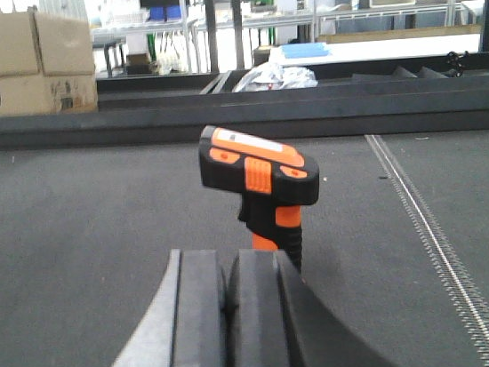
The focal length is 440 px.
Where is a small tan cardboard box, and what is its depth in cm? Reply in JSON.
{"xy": [36, 55], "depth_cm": 94.7}
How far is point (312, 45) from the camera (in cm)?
231.0
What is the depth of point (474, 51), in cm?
189.5
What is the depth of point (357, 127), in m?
0.878
